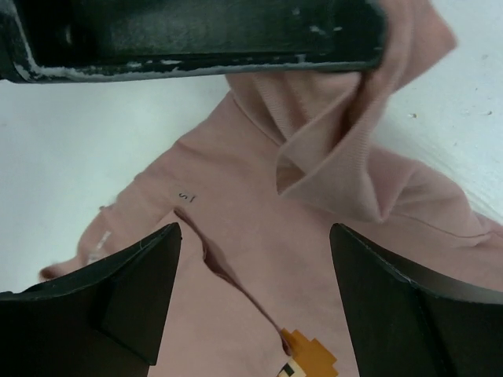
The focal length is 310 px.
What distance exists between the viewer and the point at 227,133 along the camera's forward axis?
248 millimetres

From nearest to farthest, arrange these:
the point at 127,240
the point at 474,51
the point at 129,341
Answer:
1. the point at 129,341
2. the point at 474,51
3. the point at 127,240

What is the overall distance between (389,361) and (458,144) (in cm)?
15.6

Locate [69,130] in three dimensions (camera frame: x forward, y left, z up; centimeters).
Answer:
(31.8, 19.5, 6.5)

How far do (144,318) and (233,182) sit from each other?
6.15 inches

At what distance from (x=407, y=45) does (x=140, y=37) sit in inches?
2.59

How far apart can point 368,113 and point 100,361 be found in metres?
0.10

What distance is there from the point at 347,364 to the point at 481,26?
0.24m

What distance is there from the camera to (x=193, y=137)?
259 millimetres

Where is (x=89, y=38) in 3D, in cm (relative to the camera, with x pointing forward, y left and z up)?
(7.3, 4.0, 3.7)

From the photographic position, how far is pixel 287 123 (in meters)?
0.10

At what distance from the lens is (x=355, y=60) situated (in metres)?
0.07

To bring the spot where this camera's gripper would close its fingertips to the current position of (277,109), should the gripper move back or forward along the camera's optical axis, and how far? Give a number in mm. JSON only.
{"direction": "back", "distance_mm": 48}

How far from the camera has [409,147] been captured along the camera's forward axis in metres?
0.20

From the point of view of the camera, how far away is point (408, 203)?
7.74 inches

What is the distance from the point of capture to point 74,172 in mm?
318

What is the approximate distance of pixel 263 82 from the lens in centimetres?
9.7

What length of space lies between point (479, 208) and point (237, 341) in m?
0.20

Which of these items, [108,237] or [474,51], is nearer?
[474,51]

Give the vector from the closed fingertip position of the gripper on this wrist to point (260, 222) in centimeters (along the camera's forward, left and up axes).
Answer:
(9.4, -0.4, -0.4)

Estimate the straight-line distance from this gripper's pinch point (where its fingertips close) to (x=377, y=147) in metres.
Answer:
0.10

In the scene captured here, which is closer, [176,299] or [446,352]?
[446,352]

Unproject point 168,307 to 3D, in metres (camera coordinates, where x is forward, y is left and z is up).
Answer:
(0.128, 0.037, -0.047)

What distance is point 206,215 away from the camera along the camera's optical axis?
0.851 ft

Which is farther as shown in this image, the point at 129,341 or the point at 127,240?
the point at 127,240

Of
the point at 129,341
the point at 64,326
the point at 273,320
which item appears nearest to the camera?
the point at 64,326

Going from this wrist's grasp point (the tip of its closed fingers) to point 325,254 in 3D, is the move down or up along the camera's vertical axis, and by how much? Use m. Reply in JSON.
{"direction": "down", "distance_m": 0.026}
